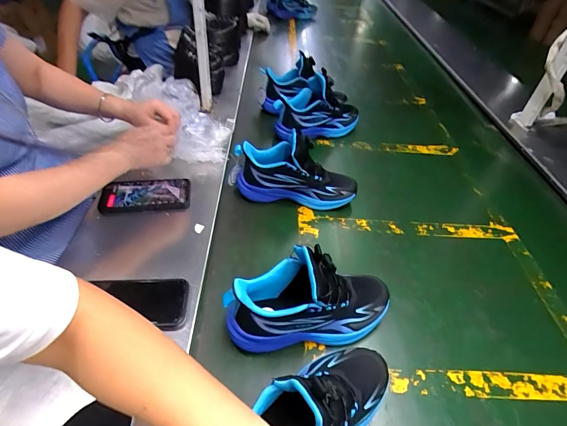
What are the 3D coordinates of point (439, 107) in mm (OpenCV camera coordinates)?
(595, -405, 1284)

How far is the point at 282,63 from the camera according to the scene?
1.399 metres

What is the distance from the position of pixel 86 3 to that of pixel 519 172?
4.268 ft

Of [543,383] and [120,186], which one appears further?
[120,186]

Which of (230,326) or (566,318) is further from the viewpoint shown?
(566,318)

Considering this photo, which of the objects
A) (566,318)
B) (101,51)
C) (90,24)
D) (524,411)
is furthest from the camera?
(101,51)

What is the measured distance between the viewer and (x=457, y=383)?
0.467 metres

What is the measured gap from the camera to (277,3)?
1.533 meters

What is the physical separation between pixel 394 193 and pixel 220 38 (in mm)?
724

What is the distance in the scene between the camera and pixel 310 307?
42.3 centimetres

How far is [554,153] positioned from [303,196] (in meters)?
0.724

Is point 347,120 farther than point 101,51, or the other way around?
point 101,51

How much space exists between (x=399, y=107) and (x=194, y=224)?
80.3cm

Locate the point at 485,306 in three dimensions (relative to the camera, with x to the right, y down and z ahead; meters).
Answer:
(0.338, 0.156, 0.561)

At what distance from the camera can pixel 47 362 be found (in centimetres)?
26.5

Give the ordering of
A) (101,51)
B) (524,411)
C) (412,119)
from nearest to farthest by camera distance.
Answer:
(524,411) < (412,119) < (101,51)

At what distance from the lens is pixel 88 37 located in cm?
118.2

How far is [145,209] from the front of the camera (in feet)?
2.073

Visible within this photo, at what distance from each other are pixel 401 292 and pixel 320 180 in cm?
25.2

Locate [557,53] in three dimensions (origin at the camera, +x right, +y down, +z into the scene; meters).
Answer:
(0.679, -0.393, 0.831)

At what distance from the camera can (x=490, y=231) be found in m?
0.690

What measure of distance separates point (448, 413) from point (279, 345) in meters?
0.238

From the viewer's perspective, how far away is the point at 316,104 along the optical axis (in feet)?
2.691
